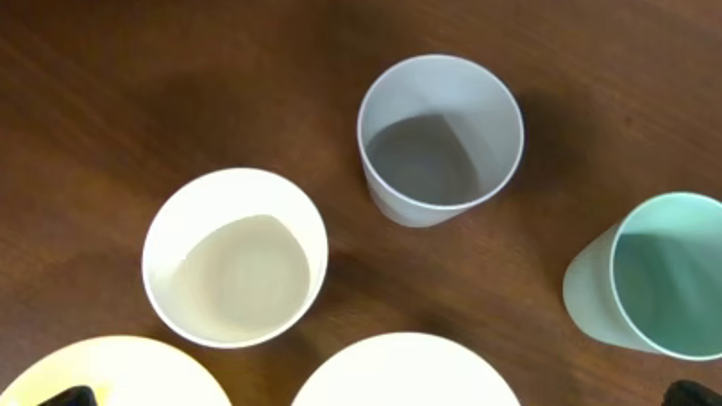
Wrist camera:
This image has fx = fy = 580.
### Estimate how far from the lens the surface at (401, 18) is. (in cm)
About 38.1cm.

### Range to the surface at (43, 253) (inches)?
I'd estimate 13.0in.

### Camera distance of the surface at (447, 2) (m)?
The surface at (447, 2) sits about 0.386m away.

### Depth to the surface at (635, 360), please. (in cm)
32.6cm, roughly.

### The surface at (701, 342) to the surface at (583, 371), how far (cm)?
7.1cm

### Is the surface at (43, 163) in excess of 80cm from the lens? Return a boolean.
False

